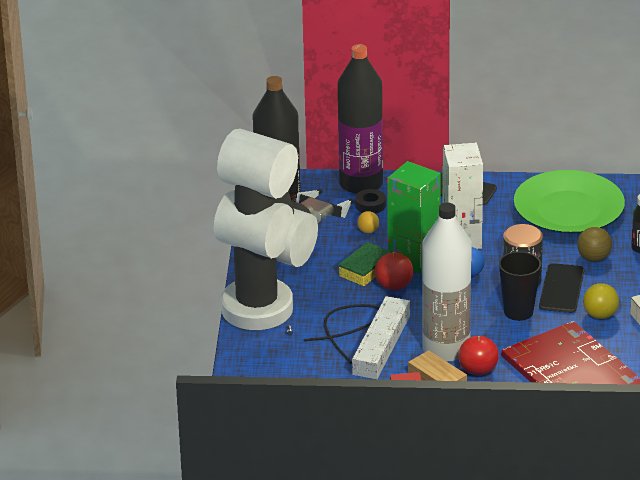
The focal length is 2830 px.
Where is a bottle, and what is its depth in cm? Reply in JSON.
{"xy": [360, 124], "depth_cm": 553.6}
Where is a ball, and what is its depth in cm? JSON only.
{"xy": [601, 301], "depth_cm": 522.7}
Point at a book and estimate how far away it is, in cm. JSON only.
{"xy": [567, 359], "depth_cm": 514.6}
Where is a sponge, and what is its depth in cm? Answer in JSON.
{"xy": [362, 264], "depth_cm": 537.9}
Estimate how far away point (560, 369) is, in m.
5.122
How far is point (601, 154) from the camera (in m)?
7.082
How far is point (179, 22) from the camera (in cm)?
765.9
